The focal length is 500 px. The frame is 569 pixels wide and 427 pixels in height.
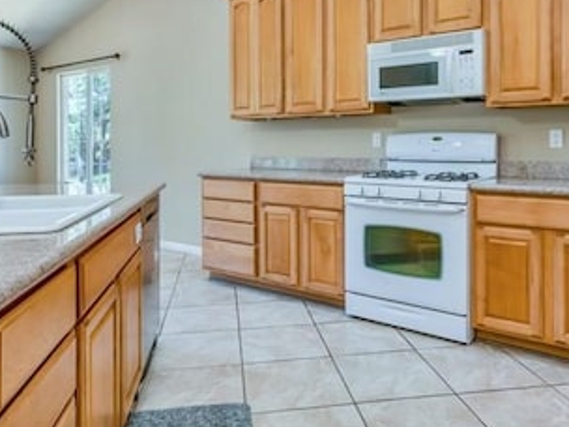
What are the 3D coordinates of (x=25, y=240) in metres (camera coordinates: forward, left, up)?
(1.23, 0.61, -0.06)

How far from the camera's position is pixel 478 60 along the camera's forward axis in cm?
290

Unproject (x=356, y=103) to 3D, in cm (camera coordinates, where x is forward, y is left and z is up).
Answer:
(356, -53, 81)

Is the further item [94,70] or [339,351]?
[94,70]

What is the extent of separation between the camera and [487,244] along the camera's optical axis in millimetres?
2787

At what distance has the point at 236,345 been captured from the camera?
9.78ft

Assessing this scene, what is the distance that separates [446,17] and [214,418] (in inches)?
103

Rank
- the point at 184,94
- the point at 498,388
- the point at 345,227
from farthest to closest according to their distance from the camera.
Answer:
1. the point at 184,94
2. the point at 345,227
3. the point at 498,388

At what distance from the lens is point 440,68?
3.03 m

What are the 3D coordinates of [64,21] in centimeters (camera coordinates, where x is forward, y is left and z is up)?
(611, 272, 241)

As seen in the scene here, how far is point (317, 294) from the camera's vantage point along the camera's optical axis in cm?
364

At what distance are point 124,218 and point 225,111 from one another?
10.3 feet

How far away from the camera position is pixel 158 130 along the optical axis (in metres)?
5.44

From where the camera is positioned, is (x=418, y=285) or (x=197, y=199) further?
(x=197, y=199)

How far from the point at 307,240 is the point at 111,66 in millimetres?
3683

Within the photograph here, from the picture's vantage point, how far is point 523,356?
2750 mm

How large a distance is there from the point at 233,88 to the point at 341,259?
6.03ft

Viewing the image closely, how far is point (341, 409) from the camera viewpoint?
2279 millimetres

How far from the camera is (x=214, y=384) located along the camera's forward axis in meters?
2.52

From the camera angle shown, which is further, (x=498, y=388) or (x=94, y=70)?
(x=94, y=70)

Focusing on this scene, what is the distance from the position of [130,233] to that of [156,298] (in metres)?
0.89

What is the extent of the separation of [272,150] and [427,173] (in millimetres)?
1573

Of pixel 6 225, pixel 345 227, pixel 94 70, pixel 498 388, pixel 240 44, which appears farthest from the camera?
pixel 94 70
